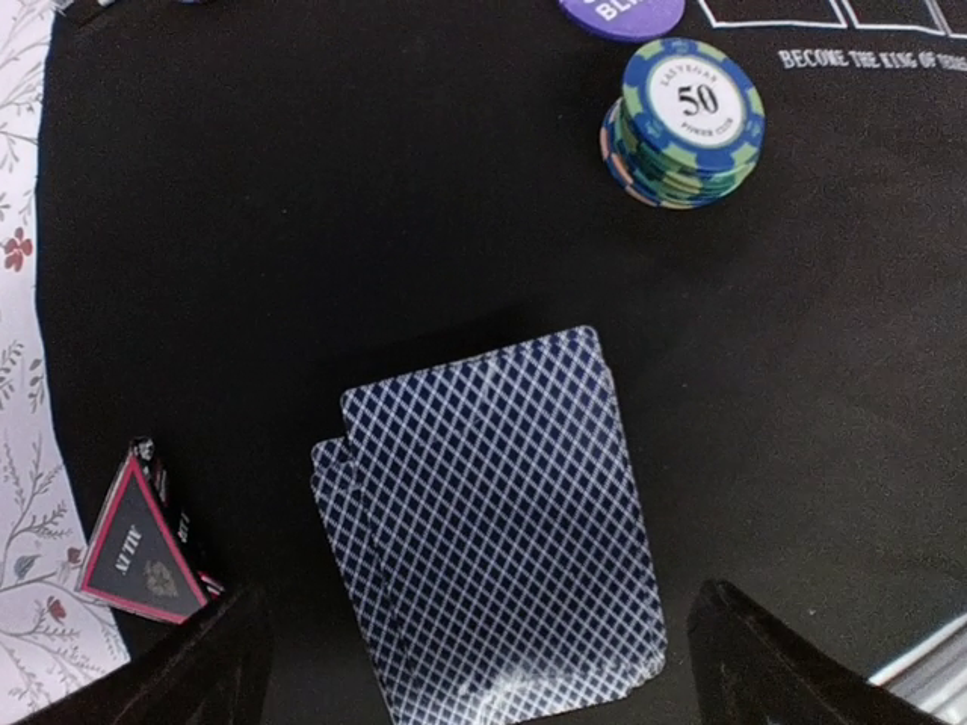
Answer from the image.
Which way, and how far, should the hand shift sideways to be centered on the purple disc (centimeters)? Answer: Right by 4.9 cm.
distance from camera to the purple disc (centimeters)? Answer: 14.0 cm.
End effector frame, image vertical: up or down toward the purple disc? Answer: Up.
